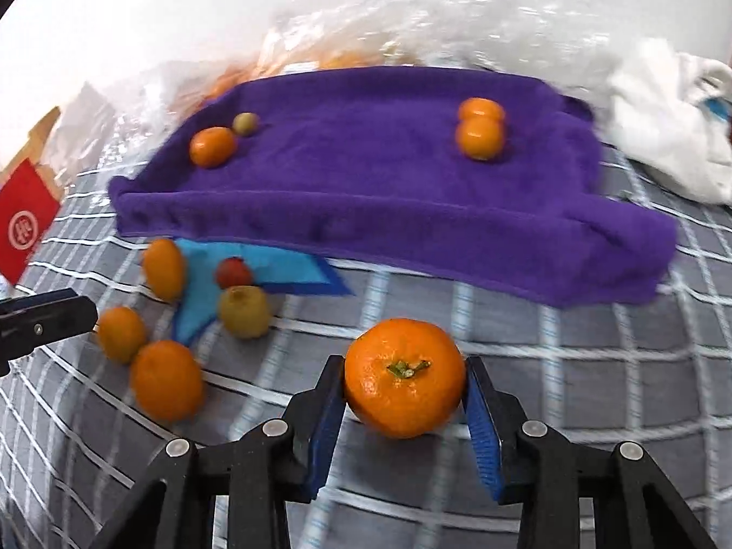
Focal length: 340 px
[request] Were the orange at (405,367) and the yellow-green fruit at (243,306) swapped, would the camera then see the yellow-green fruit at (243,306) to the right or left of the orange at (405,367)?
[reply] right
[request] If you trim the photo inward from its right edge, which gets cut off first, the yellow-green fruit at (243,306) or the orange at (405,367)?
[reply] the orange
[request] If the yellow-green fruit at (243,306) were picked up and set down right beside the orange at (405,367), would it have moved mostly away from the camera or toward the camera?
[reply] toward the camera
